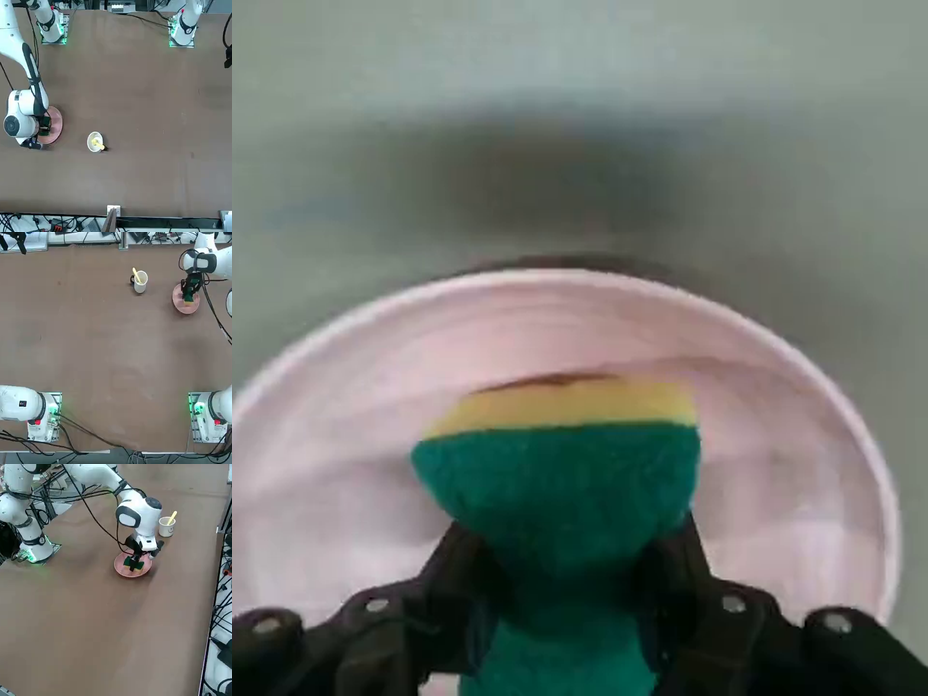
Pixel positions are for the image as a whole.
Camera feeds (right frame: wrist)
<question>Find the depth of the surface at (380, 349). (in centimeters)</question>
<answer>About 15 centimeters.</answer>
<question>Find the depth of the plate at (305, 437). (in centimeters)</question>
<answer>About 16 centimeters.</answer>
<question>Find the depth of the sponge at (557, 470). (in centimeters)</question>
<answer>About 13 centimeters.</answer>
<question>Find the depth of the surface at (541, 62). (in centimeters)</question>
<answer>About 13 centimeters.</answer>
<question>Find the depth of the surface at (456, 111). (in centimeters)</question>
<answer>About 14 centimeters.</answer>
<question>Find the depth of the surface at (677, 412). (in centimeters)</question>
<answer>About 13 centimeters.</answer>
